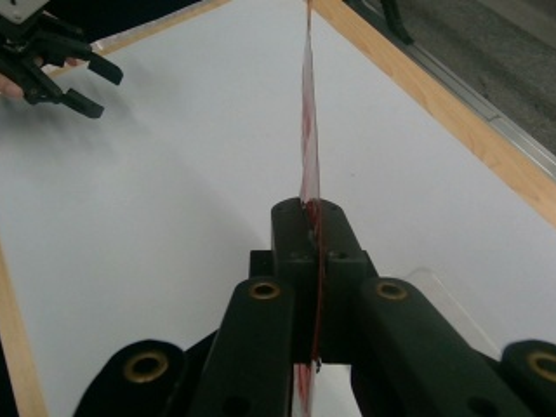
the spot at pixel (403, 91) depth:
480 millimeters
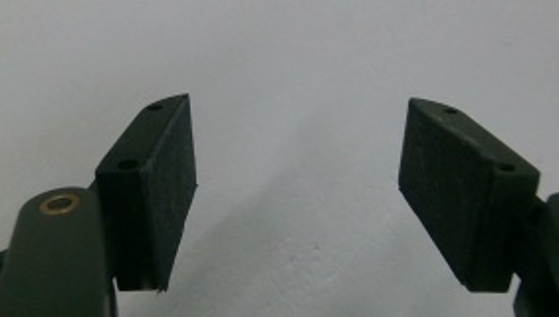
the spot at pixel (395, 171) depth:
152 millimeters
